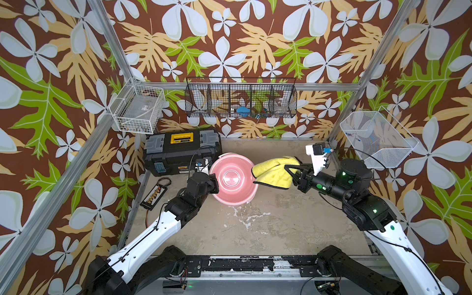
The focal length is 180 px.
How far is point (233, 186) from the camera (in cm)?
93.4
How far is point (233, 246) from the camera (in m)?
0.813
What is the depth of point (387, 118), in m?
0.792
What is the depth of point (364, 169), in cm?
43.3
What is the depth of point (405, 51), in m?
0.717
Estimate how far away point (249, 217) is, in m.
0.899
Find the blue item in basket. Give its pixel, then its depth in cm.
(243, 111), 96.2 cm
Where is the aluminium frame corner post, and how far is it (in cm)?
(382, 51), 81.2 cm
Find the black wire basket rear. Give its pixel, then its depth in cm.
(230, 96), 98.7 cm
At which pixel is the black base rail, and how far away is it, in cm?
(308, 265), 75.9 cm
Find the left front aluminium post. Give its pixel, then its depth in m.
(48, 205), 0.494 m
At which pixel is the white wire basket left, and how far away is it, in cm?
(138, 108), 87.0 cm
